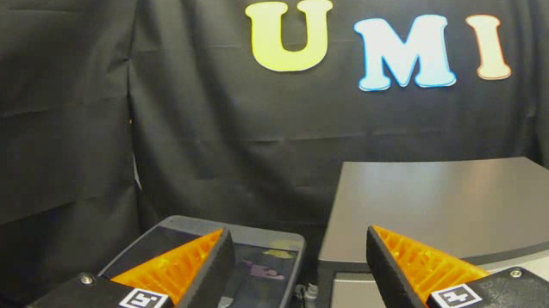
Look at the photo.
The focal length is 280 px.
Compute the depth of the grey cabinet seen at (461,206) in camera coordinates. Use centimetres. about 29.3 centimetres
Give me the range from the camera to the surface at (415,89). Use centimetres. about 89.2 centimetres
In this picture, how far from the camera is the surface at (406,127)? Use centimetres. about 93.0 centimetres
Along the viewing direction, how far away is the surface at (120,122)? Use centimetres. about 92.5 centimetres
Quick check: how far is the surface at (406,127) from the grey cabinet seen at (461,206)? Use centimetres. about 70.6 centimetres
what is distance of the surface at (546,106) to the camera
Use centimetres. about 66.7 centimetres
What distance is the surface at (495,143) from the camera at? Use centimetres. about 83.9 centimetres
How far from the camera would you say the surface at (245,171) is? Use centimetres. about 104.5 centimetres
